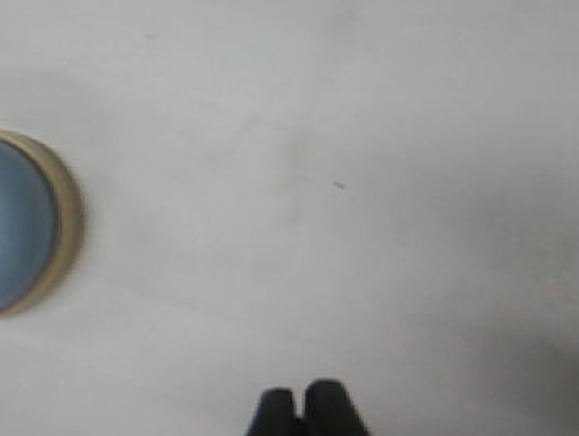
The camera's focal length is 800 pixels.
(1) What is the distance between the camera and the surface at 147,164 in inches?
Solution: Its depth is about 10.4 in.
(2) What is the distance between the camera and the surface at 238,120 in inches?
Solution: Its depth is about 10.3 in.
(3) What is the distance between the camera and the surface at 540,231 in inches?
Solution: Its depth is about 10.0 in.
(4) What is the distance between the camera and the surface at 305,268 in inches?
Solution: Its depth is about 10.3 in.
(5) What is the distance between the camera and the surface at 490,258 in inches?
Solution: Its depth is about 10.1 in.
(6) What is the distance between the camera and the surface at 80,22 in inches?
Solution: Its depth is about 10.5 in.
